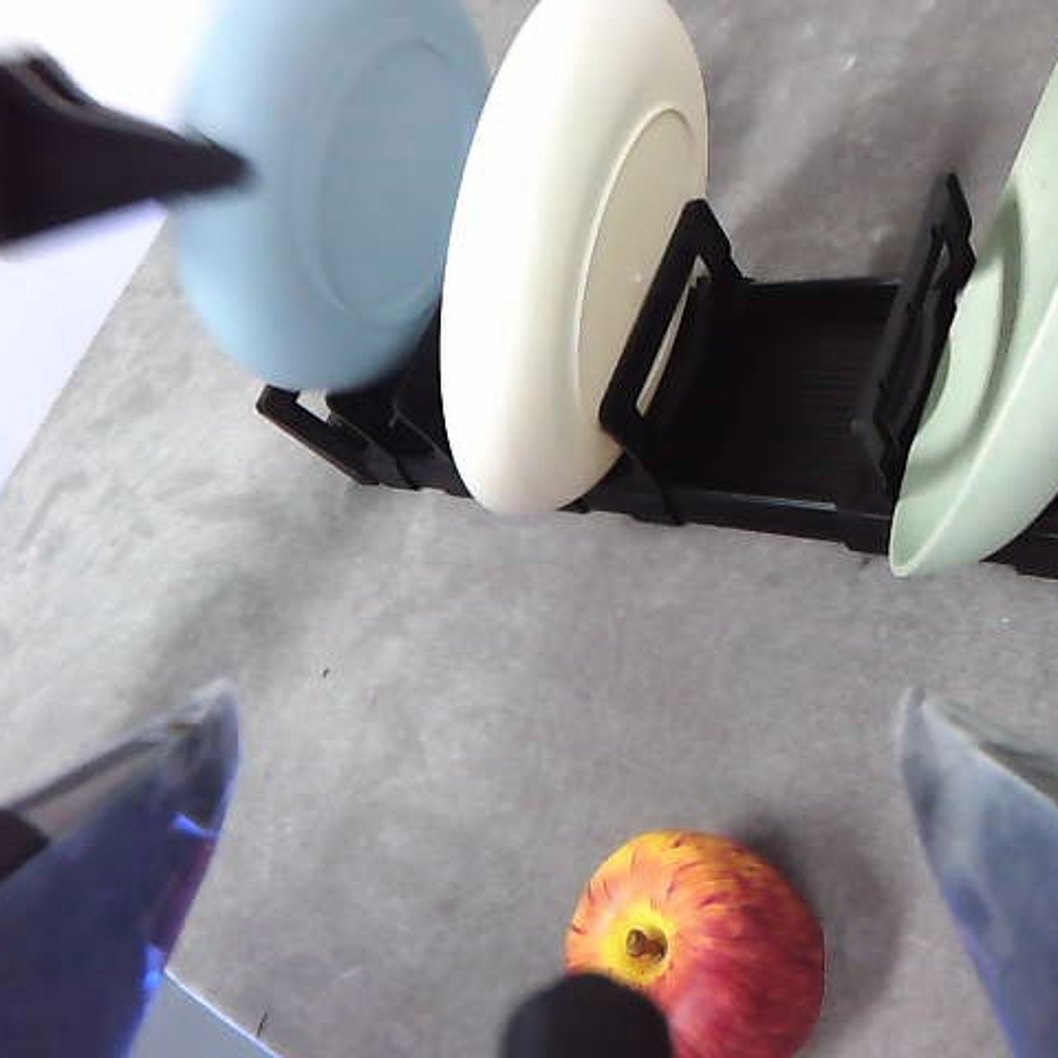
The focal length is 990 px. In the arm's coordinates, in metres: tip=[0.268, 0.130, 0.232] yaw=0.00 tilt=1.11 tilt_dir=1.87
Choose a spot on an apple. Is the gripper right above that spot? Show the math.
Apple: pixel (684, 915)
Going straight down, the gripper lands at: (949, 1027)
Gap right in the picture ≈ -0.054 m
Gap up in the picture ≈ 0.022 m
Picture right, in the arm's axes = (cos(yaw), sin(yaw)) = (cos(0.00), sin(0.00)) = (1.000, 0.000)
Picture up, in the arm's axes = (-sin(yaw), cos(yaw)) = (0.000, 1.000)
Move = gap right · picture right + gap up · picture up = -0.054 · (1.000, 0.000) + 0.022 · (0.000, 1.000) = (-0.054, 0.022) m
Goal = tip + move = (0.268, 0.130) + (-0.054, 0.022) = (0.214, 0.152) m
Length of the move = √((-0.054)² + 0.022²) = 0.058 m
Lined up (within 0.02 m)? 0.058 ≥ 0.02, so no
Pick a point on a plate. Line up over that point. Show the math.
Plate: pixel (587, 164)
Going straight down, the gripper lands at: (949, 1027)
Gap right in the picture ≈ -0.022 m
Gap up in the picture ≈ 0.209 m
Picture right, in the arm's axes = (cos(yaw), sin(yaw)) = (cos(0.00), sin(0.00)) = (1.000, 0.000)
Picture up, in the arm's axes = (-sin(yaw), cos(yaw)) = (0.000, 1.000)
Move = gap right · picture right + gap up · picture up = -0.022 · (1.000, 0.000) + 0.209 · (0.000, 1.000) = (-0.022, 0.209) m
Goal = tip + move = (0.268, 0.130) + (-0.022, 0.209) = (0.246, 0.339) m
Length of the move = √((-0.022)² + 0.209²) = 0.210 m
Lined up already (within 0.02 m)? 0.210 ≥ 0.02, so no
